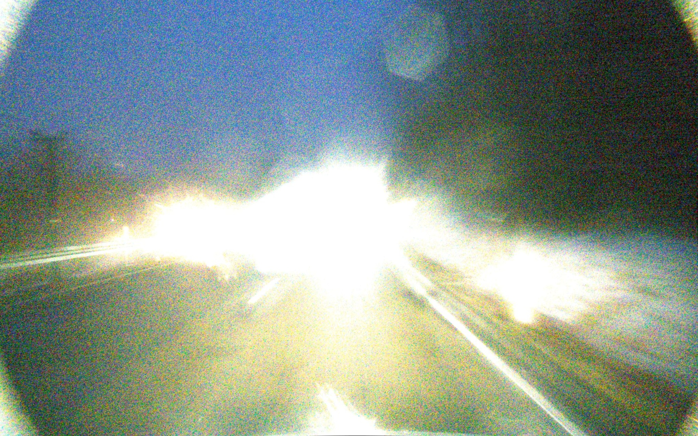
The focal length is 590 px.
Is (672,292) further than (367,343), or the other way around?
(672,292)

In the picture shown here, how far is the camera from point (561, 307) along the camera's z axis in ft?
30.0

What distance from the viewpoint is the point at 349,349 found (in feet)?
22.7

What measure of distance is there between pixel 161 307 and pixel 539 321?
19.8ft

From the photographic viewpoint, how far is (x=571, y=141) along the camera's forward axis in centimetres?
1660

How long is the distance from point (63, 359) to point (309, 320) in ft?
11.5

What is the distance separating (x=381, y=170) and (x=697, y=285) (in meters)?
55.0

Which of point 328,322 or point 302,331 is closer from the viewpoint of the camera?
point 302,331

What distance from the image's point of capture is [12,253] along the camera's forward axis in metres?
11.1

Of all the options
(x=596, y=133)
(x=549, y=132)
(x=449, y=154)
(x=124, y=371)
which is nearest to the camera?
(x=124, y=371)

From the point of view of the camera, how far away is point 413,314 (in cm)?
953

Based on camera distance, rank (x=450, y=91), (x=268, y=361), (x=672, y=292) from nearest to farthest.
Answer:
1. (x=268, y=361)
2. (x=672, y=292)
3. (x=450, y=91)

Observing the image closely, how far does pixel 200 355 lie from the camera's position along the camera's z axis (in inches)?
257

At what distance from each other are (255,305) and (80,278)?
6628mm

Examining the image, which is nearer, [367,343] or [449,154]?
[367,343]

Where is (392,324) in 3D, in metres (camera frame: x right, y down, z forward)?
(0.54, 1.51, 8.48)

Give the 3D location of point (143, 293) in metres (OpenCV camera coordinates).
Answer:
(-4.09, 1.45, 11.35)

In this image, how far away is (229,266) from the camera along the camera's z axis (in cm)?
1728

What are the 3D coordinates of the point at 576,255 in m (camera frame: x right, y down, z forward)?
(4.38, 0.77, 11.59)

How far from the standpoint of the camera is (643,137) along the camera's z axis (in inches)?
551

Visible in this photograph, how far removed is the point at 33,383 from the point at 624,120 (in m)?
14.5

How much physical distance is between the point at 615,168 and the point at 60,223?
17667 mm

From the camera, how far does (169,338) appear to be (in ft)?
23.6
